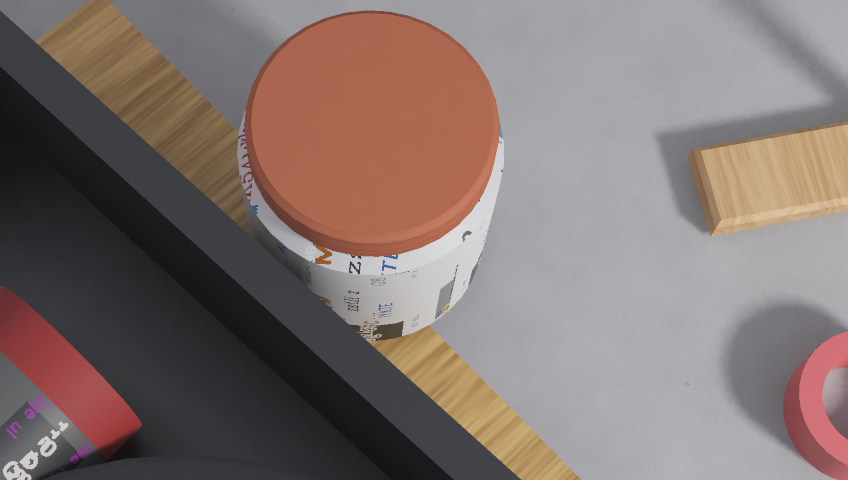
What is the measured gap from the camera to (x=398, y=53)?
0.436m

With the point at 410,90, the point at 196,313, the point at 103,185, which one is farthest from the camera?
the point at 196,313

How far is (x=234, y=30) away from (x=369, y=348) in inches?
6.51

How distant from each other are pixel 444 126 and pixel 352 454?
0.397 feet

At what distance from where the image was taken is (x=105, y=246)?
508 millimetres

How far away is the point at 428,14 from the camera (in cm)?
54.8

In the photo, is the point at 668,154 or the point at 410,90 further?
the point at 668,154

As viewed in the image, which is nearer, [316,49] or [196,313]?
[316,49]

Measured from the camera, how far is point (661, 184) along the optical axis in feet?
1.739

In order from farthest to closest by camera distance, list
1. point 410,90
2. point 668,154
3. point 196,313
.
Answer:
point 668,154, point 196,313, point 410,90

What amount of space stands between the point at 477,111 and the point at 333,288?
69 millimetres

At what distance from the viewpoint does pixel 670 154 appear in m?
0.534

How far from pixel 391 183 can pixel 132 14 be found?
166 mm

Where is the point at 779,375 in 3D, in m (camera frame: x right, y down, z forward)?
(0.120, 0.046, 0.509)

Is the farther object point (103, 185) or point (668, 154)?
point (668, 154)

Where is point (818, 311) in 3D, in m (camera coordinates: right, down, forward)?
(0.135, 0.024, 0.517)

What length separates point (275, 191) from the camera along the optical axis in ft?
1.379

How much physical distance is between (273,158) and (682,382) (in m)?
0.168

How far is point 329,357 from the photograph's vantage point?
42.5 cm

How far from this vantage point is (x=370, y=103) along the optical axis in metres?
0.430

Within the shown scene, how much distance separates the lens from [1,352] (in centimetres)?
43.3

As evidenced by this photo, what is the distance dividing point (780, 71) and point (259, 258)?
22.0cm

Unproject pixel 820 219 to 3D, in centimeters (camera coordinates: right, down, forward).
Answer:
(13.9, -0.7, 52.9)
